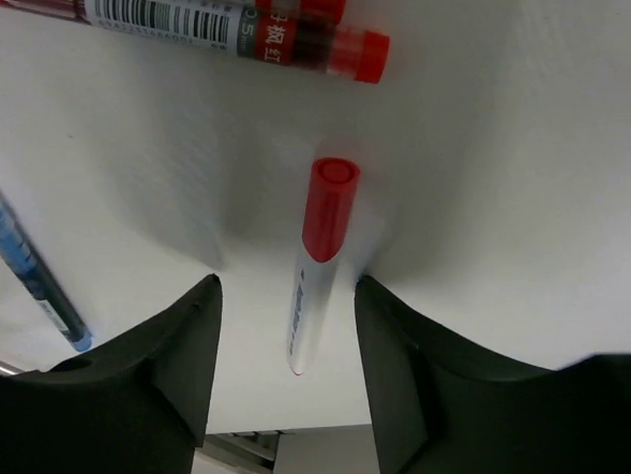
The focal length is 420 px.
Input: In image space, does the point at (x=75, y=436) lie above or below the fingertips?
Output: Below
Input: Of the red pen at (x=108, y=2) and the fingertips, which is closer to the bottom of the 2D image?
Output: The fingertips
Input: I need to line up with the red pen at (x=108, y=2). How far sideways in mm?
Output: Left 33 millimeters
